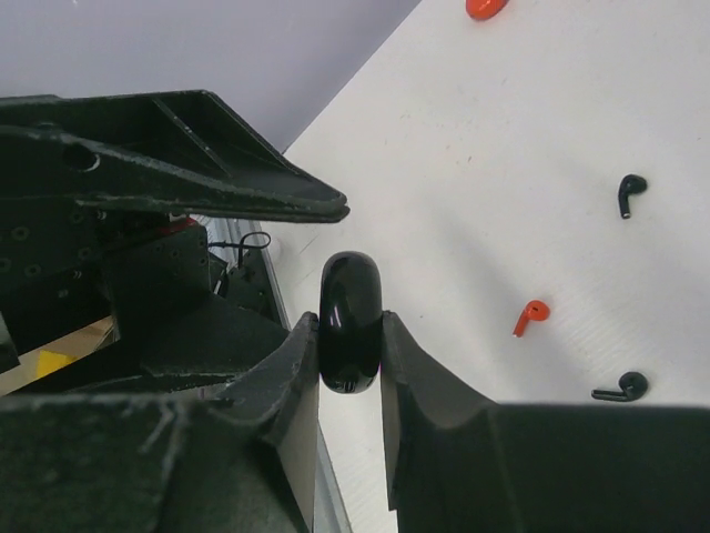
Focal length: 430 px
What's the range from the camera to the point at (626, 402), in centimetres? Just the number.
26.6
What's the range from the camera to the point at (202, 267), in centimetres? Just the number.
21.2
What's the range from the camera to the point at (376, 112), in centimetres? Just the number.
56.0
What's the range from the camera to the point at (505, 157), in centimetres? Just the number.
40.0
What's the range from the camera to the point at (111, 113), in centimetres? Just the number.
14.6
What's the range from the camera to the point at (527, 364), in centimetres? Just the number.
31.6
